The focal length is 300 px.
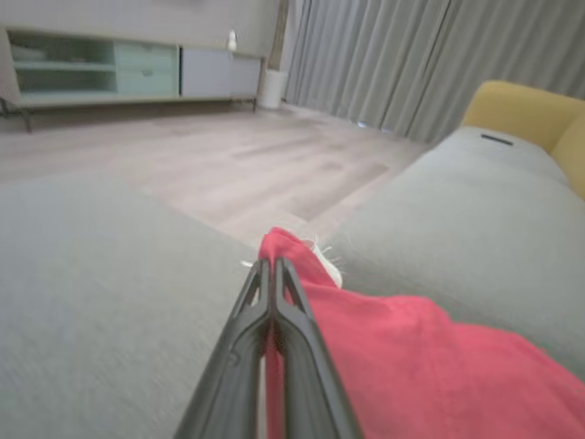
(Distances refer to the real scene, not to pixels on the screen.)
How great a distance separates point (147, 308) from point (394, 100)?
3.63 metres

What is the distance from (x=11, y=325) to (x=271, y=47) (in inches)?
139.98

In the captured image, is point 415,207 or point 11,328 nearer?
point 11,328

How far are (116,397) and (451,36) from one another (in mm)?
3698

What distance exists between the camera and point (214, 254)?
0.33 meters

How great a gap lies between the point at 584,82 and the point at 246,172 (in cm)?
296.6

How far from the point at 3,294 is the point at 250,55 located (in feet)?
9.27

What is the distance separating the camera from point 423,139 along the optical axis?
11.072 ft

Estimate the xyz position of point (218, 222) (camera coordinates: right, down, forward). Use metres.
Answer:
(-0.279, 0.011, 1.114)

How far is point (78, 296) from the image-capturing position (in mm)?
229

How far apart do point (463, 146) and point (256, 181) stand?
93.2 cm

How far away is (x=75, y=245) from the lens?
0.29m

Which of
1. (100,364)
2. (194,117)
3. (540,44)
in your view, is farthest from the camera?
(540,44)

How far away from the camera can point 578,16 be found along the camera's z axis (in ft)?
8.25

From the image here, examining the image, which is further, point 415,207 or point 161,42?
point 161,42

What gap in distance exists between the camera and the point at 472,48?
2935 millimetres

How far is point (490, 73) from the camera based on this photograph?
292.8 cm

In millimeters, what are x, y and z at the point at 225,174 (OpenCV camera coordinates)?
(-343, -229, 1525)

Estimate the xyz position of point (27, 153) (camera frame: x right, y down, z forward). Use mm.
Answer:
(-1237, -315, 1312)

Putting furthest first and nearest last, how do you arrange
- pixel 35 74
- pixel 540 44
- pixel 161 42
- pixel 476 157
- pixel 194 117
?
pixel 540 44, pixel 194 117, pixel 161 42, pixel 35 74, pixel 476 157

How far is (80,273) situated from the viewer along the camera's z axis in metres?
0.25

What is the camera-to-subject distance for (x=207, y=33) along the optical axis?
2631 millimetres

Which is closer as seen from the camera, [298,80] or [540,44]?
[540,44]
